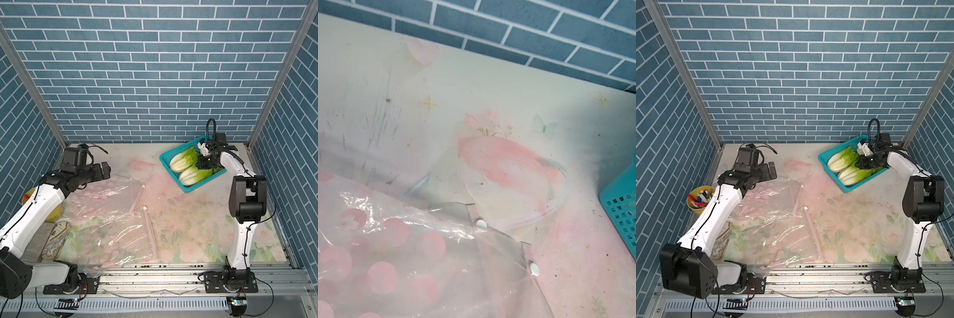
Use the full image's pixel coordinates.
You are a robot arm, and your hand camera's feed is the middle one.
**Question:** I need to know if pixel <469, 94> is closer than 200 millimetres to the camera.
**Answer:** Nope

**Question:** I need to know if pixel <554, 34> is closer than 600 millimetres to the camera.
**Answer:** Yep

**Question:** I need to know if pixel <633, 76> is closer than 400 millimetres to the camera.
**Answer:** Nope

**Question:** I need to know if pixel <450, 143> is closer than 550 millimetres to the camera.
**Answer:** Yep

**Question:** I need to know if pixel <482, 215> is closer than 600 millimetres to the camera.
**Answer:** Yep

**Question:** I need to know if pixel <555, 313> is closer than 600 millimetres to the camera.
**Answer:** Yep

